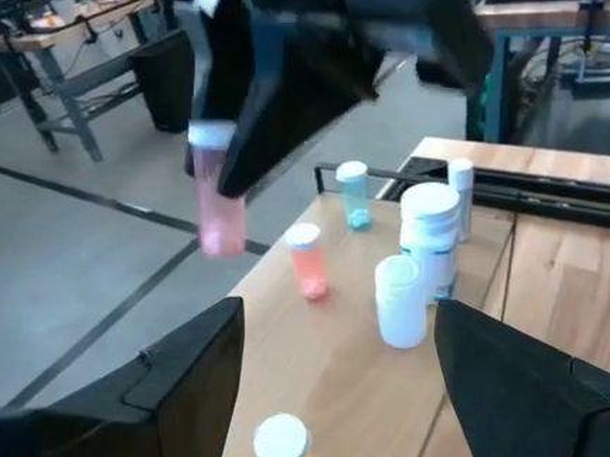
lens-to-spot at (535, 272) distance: 0.55 meters
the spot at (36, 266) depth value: 2.29 meters
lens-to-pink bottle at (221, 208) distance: 0.22 meters
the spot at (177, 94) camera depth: 3.31 meters
